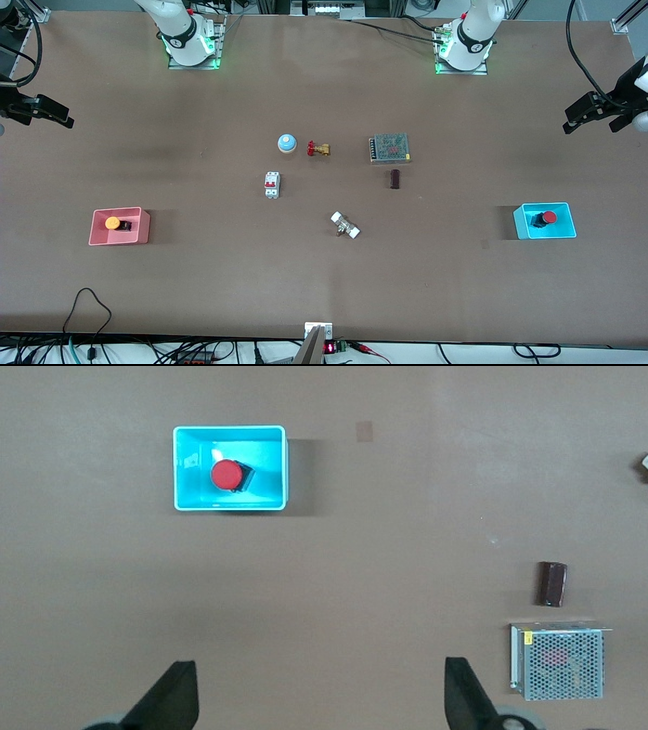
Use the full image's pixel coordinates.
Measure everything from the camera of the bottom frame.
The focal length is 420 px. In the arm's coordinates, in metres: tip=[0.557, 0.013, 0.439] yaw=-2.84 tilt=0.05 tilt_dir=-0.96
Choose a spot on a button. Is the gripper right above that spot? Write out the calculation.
Button: at (226, 473)
Spot straight below the gripper: (348, 540)
Offset right in the picture ≈ -0.151 m
Offset up in the picture ≈ 0.097 m
Picture right, in the arm's axes = (cos(yaw), sin(yaw)) = (cos(-2.84), sin(-2.84)) = (-0.955, -0.297)
Picture up, in the arm's axes = (-sin(yaw), cos(yaw)) = (0.297, -0.955)
Move = offset right × picture right + offset up × picture up = -0.151 × (-0.955, -0.297) + 0.097 × (0.297, -0.955) = (0.173, -0.048) m
Target = tip + move = (0.557, 0.013) + (0.173, -0.048) = (0.730, -0.035) m
Distance to move = √(0.173² + (-0.048)²) = 0.180 m
Lined up (within 0.02 m)? 0.180 ≥ 0.02, so no
